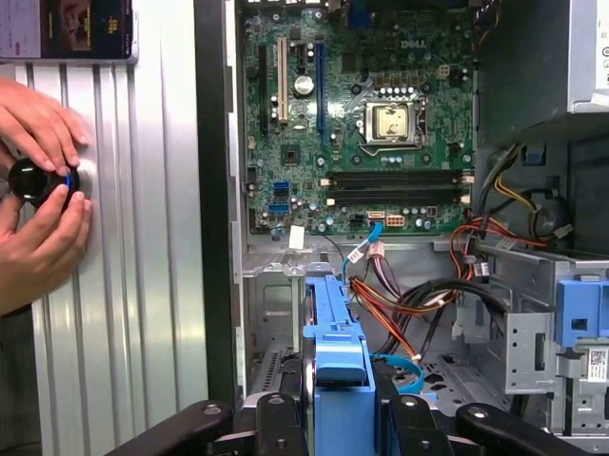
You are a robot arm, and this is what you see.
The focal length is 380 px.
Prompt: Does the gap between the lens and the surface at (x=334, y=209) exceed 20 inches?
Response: nope

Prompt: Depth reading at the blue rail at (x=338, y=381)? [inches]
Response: 5.1 inches

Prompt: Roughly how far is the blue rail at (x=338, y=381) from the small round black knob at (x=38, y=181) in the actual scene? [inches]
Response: 16.1 inches

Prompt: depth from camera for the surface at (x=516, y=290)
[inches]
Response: 12.7 inches

